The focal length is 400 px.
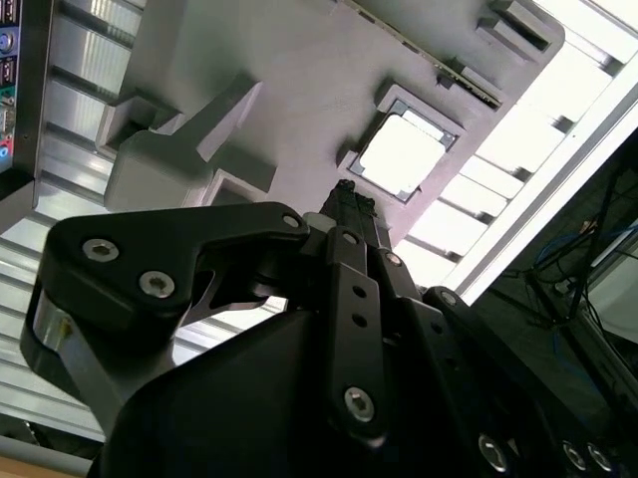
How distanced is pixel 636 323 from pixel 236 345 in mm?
1601

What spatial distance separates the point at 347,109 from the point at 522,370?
0.19m

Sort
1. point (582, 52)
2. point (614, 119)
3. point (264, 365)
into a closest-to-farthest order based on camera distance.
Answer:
point (264, 365), point (582, 52), point (614, 119)

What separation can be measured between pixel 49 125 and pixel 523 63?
0.31 m

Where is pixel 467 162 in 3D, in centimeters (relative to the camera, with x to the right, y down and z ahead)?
(10.3, -5.1, 27.2)

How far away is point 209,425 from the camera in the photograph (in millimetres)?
56

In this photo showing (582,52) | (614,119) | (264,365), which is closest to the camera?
(264,365)

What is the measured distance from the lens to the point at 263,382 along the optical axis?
0.220ft

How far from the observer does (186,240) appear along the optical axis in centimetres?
8.6

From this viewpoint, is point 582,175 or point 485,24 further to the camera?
point 582,175

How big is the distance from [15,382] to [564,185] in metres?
0.55

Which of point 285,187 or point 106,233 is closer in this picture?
point 106,233

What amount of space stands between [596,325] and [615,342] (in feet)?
1.44

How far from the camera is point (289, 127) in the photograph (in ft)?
0.85

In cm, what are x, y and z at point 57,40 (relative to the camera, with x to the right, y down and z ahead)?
(-16.0, -12.1, 24.0)

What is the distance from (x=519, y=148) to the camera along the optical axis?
266 millimetres

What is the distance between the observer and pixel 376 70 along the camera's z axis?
0.779 ft

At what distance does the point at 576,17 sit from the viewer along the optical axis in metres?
0.22

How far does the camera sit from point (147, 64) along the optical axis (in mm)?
241

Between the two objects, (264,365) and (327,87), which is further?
(327,87)

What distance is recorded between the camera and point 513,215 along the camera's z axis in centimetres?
29.2

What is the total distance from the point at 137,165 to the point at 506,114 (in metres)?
0.22

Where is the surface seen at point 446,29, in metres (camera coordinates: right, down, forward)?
(0.074, -0.119, 0.224)
